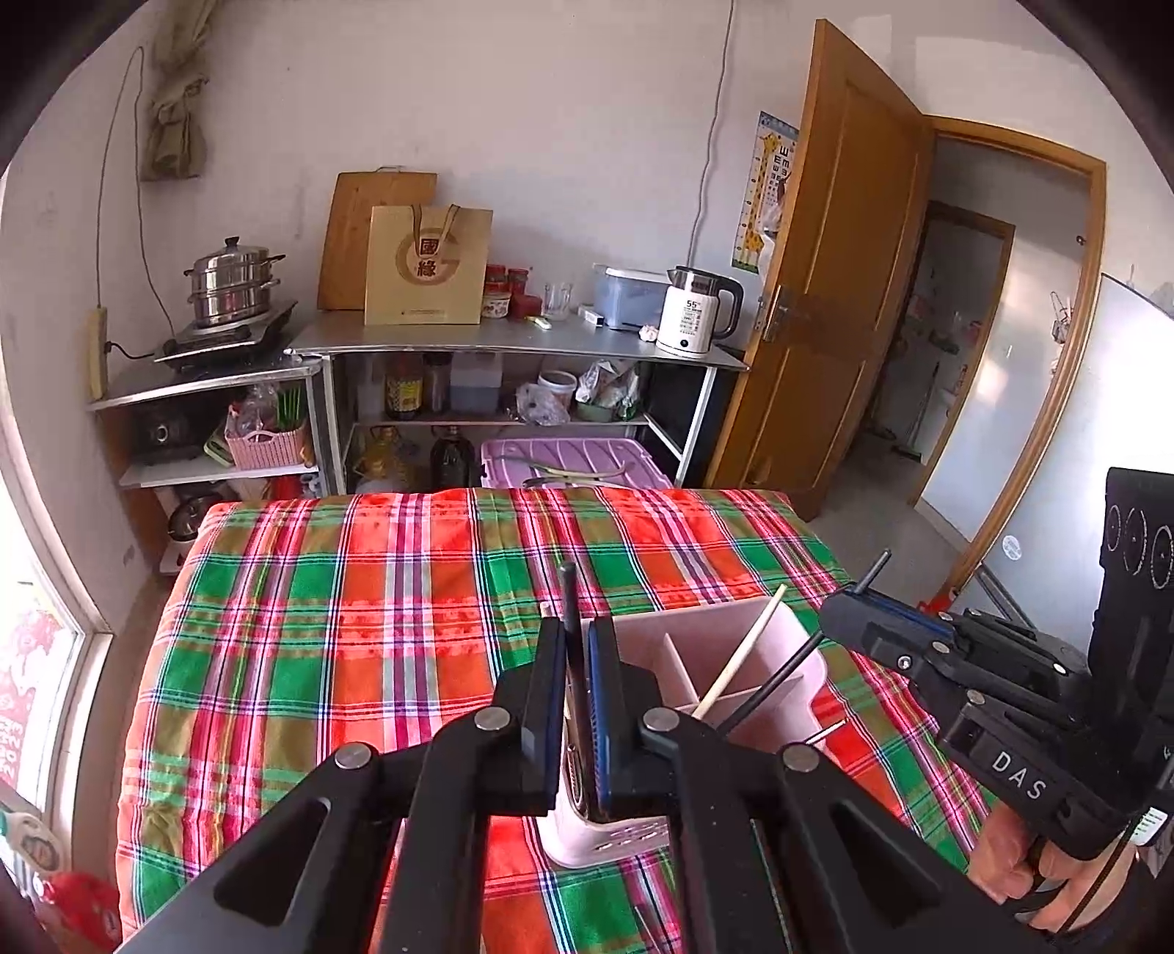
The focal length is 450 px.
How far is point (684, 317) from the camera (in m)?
1.076
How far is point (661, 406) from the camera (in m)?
1.503
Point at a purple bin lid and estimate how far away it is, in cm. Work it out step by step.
Position in the image: (580, 459)
Endpoints: (482, 463), (654, 463)
Apparent span = 654 - 482 = 172 px
Physical span: about 53.9 cm
Distance from the camera = focal length * physical span / apparent span = 450 * 53.9 / 172 = 141.0 cm
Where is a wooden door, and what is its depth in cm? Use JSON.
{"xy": [837, 294], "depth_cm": 117.7}
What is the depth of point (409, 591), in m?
0.381
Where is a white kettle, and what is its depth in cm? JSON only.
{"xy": [694, 312], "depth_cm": 106.4}
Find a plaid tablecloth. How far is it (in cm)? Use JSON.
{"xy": [367, 632], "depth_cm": 33.8}
